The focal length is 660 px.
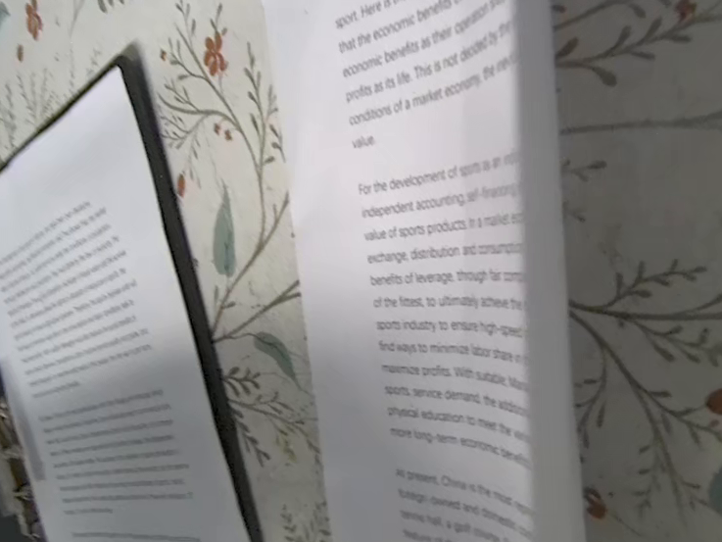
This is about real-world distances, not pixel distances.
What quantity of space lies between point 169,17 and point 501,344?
0.174 metres

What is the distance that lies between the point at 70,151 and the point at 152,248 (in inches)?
2.64

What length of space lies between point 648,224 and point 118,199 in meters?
0.228

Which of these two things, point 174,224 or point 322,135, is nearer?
point 322,135

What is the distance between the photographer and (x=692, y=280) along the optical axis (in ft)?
0.432

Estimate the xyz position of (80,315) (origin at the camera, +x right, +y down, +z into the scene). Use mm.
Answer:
(-130, 22, 346)

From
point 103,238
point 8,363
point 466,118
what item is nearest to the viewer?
point 466,118

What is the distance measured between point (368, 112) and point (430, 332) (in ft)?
0.198

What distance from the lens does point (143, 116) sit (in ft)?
0.915

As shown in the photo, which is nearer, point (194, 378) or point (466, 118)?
point (466, 118)

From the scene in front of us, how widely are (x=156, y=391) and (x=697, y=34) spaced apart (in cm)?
25.6

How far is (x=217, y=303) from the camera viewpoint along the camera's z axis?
0.879 feet

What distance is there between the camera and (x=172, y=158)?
27.5 cm

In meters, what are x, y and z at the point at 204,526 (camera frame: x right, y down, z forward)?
(-0.066, 0.105, 0.296)

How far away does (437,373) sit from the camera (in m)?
0.185

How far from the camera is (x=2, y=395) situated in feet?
1.424

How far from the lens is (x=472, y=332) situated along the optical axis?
17.3cm

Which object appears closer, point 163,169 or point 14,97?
point 163,169

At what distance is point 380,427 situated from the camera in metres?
0.205

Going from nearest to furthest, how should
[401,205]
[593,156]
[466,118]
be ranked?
[593,156] → [466,118] → [401,205]

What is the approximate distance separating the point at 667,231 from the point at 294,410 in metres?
0.149

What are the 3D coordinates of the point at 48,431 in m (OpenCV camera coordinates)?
(-0.170, 0.086, 0.400)

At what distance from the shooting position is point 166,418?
0.304 metres
